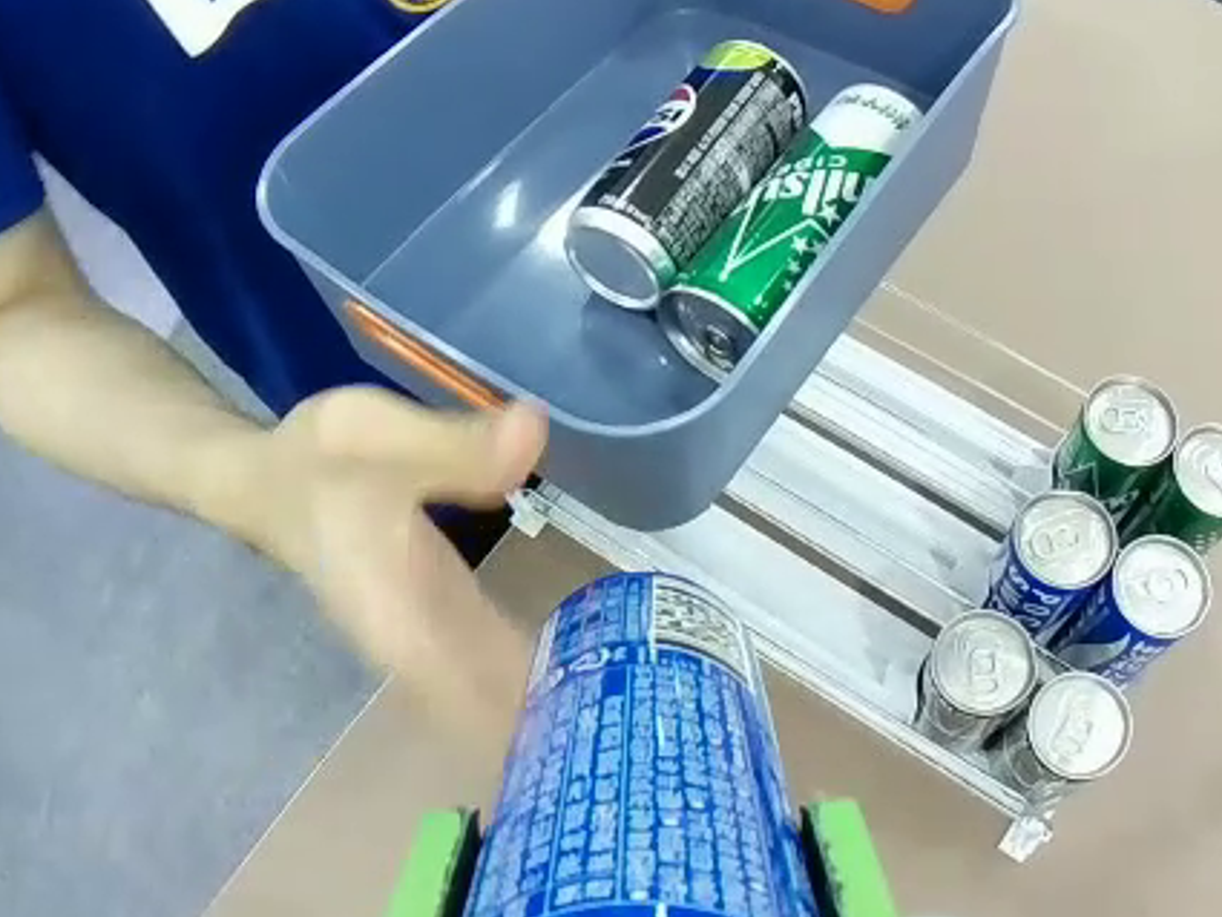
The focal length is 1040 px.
Q1. Does a 80 mm opening suffice to grasp the black can at column 685, row 122 across its width? (Y/N)
A1. Y

Q2. how far is it the black can at column 685, row 122 to the green can at column 800, row 182
Measure in mm.
A2. 54 mm

